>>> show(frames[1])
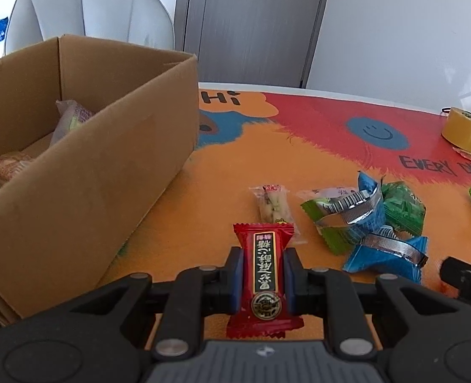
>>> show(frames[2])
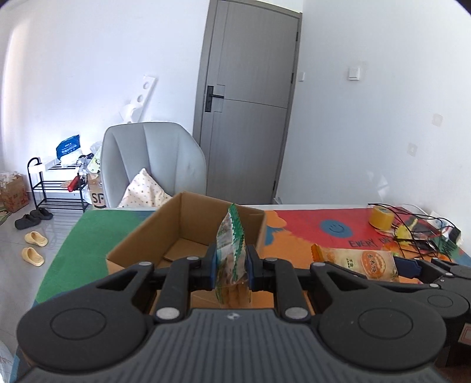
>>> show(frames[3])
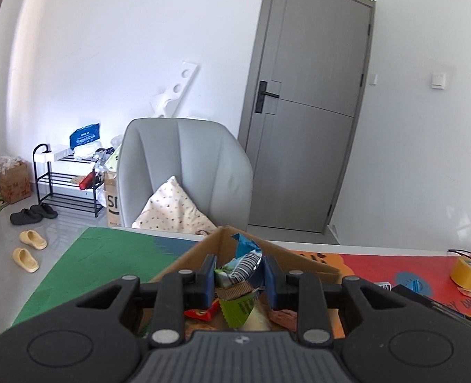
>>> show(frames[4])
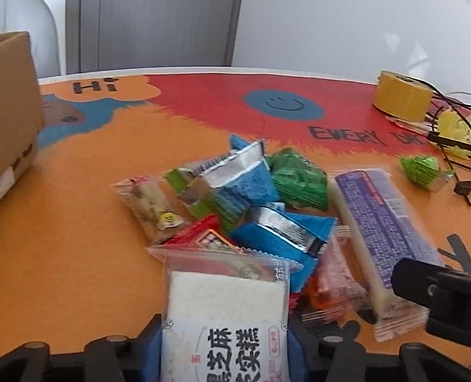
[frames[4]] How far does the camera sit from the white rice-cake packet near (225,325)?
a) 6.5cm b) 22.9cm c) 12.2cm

c) 12.2cm

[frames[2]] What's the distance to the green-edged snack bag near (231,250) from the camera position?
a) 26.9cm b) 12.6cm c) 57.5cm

b) 12.6cm

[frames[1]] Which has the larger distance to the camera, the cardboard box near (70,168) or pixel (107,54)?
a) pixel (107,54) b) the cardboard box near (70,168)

a) pixel (107,54)

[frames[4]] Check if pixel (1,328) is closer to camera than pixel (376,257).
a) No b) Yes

b) Yes

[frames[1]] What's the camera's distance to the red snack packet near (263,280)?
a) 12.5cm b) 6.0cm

a) 12.5cm

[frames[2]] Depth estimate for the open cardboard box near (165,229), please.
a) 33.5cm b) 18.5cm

a) 33.5cm

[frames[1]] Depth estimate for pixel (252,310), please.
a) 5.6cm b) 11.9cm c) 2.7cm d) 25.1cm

b) 11.9cm

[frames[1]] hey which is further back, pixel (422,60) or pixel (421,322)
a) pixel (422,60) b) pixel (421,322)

a) pixel (422,60)

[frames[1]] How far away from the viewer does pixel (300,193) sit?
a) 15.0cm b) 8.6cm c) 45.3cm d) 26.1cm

d) 26.1cm

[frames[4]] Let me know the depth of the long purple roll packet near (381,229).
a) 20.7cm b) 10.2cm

a) 20.7cm

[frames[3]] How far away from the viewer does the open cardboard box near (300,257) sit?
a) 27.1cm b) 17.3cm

a) 27.1cm

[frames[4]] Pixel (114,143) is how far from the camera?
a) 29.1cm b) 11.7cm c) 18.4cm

a) 29.1cm

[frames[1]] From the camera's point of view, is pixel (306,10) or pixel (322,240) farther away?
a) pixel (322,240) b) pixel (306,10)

b) pixel (306,10)

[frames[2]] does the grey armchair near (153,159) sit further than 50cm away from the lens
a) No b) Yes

b) Yes

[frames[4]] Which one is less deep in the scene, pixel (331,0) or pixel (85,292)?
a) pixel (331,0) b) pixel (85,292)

b) pixel (85,292)

